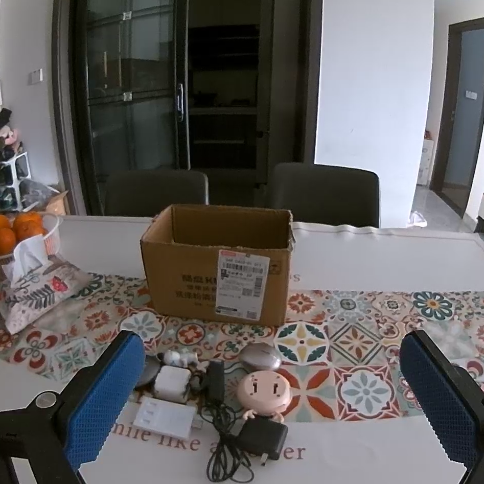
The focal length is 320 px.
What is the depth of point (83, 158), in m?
1.732
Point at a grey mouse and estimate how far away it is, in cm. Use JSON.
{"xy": [259, 355], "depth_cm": 43.0}
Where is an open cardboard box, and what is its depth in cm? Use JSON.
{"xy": [218, 267], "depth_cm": 46.7}
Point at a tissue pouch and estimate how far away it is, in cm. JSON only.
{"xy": [37, 293], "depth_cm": 47.5}
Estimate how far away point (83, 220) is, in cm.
86.9
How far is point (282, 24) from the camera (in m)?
1.444
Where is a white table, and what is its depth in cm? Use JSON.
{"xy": [369, 479], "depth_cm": 28.4}
